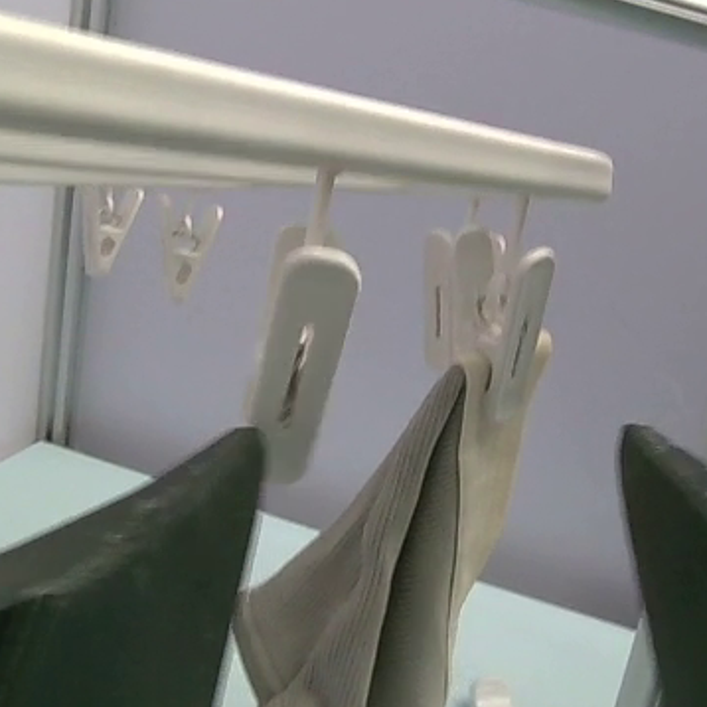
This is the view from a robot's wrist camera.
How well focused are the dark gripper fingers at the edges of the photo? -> They are blurry
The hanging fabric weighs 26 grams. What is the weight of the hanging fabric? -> 26 grams
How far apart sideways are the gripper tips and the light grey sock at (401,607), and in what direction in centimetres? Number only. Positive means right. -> -0.9
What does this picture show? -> A grey piece of ribbed fabric, possibly a sock, hangs from a white clip on a white drying rack, with dark gripper fingers in the foreground.
